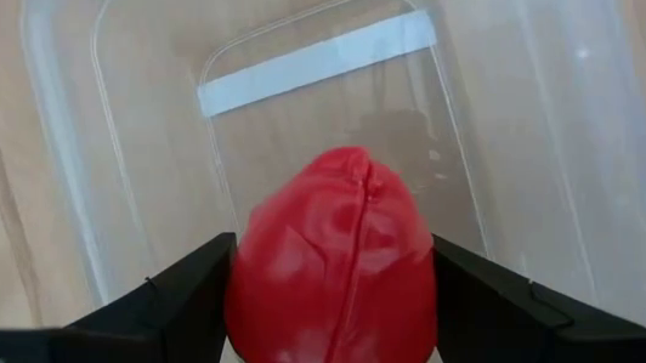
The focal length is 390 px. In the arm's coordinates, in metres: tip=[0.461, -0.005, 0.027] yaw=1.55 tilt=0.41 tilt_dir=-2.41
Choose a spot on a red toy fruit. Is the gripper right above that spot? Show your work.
Red toy fruit: at (333, 270)
Going straight down, the gripper lands at: (322, 247)
Gap right in the image: about 0.009 m
Gap up in the image: about 0.004 m
Image right, in the arm's axes = (cos(yaw), sin(yaw)) = (cos(1.55), sin(1.55)) = (0.021, 1.000)
Image up, in the arm's axes = (-sin(yaw), cos(yaw)) = (-1.000, 0.021)
Move = gap right * image right + gap up * image up = 0.009 * (0.021, 1.000) + 0.004 * (-1.000, 0.021) = (-0.004, 0.009) m
Target = tip + move = (0.461, -0.005) + (-0.004, 0.009) = (0.457, 0.004) m
Distance to move = sqrt((-0.004)^2 + 0.009^2) = 0.010 m
Lined up (within 0.02 m)? 0.010 < 0.02, so yes
